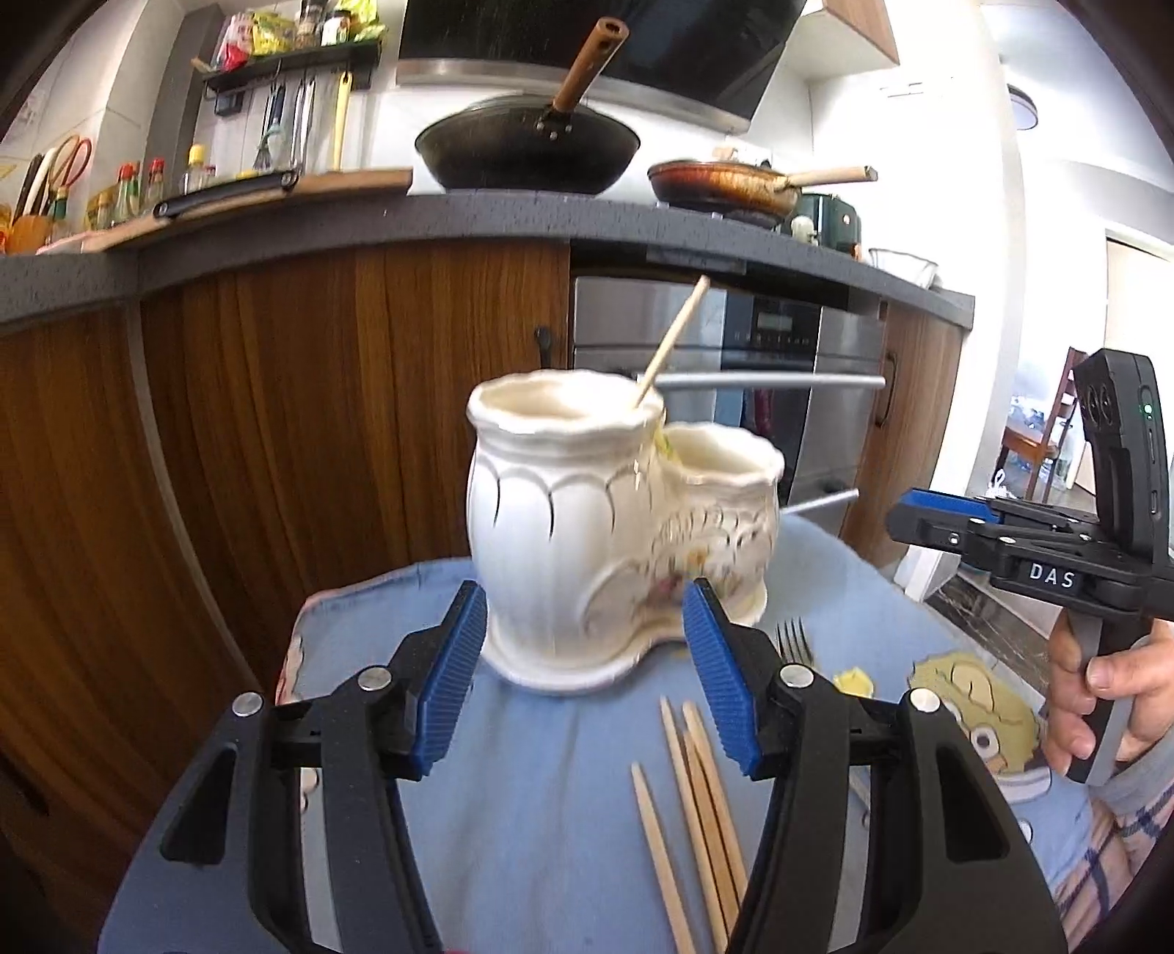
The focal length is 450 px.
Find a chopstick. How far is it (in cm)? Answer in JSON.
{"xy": [690, 710], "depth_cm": 20.9}
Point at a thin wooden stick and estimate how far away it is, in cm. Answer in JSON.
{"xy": [662, 859], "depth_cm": 13.5}
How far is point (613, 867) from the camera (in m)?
0.13
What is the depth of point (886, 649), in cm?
24.0
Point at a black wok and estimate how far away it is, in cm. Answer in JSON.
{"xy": [519, 140], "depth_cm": 46.9}
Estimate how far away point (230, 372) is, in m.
0.33
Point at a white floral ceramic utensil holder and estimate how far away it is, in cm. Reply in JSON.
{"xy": [588, 528], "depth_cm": 17.3}
